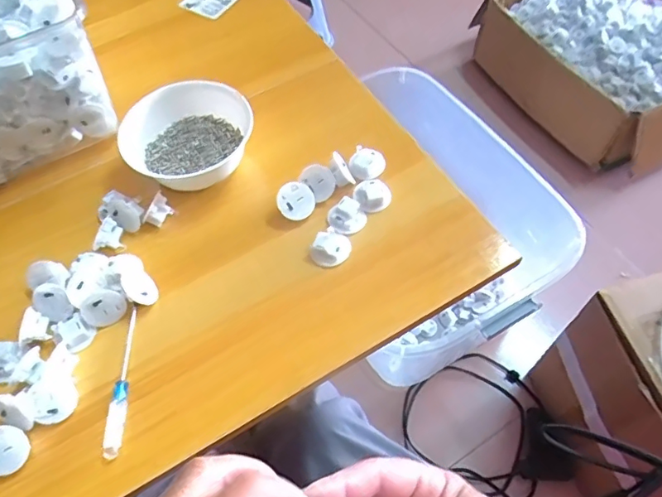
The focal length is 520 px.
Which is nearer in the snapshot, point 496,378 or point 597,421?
point 597,421

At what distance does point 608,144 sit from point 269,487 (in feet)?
3.128

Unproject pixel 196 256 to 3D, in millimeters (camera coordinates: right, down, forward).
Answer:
(-116, 7, 453)

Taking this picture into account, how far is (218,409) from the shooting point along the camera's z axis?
1.300 feet

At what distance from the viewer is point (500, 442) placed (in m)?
0.804

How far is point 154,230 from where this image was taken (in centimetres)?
46.6

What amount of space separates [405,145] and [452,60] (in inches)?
29.41

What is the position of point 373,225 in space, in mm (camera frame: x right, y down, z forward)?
(37, -20, 457)

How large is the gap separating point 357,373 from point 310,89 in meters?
0.501

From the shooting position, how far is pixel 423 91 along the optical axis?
84.8 cm

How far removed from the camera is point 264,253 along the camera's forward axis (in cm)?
45.2

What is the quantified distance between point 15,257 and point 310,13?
853mm

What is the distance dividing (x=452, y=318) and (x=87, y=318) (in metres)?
0.638

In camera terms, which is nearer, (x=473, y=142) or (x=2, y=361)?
(x=2, y=361)

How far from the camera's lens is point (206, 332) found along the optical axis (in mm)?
423

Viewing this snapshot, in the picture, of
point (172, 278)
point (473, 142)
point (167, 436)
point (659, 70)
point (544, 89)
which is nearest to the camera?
point (167, 436)

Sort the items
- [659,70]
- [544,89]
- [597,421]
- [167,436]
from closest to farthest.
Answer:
[167,436] < [597,421] < [659,70] < [544,89]

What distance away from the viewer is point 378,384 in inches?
33.99

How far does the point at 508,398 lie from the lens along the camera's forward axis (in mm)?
837

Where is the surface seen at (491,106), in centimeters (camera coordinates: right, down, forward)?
(33.6, -29.6, 109.2)

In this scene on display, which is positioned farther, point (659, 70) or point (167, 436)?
point (659, 70)

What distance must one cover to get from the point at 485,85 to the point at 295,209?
796mm

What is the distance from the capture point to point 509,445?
80.1 centimetres
